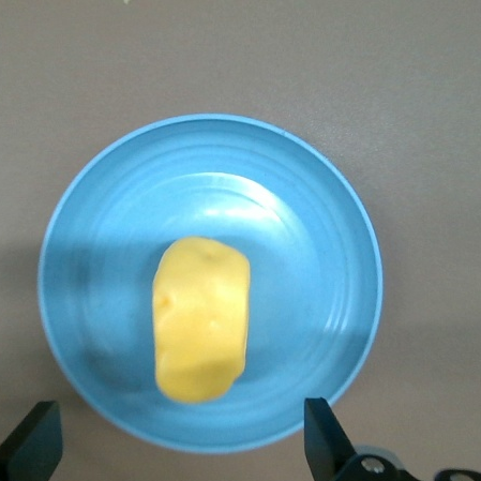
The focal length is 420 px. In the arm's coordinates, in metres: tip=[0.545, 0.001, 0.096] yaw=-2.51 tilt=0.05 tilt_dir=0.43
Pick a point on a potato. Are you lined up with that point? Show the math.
Potato: pixel (201, 318)
Where the gripper would land: (193, 361)
Error right in the image ≈ 0.004 m
Error up in the image ≈ 0.023 m
Image right, in the arm's axes = (cos(yaw), sin(yaw)) = (cos(-2.51), sin(-2.51)) = (-0.807, -0.590)
Image up, in the arm's axes = (-sin(yaw), cos(yaw)) = (0.590, -0.807)
Move = error right × image right + error up × image up = 0.004 × (-0.807, -0.590) + 0.023 × (0.590, -0.807) = (0.010, -0.021) m
Goal = tip + move = (0.545, 0.001) + (0.010, -0.021) = (0.555, -0.020) m
Distance to move = √(0.010² + (-0.021)²) = 0.023 m
Lined up (within 0.02 m)? 0.023 ≥ 0.02, so no
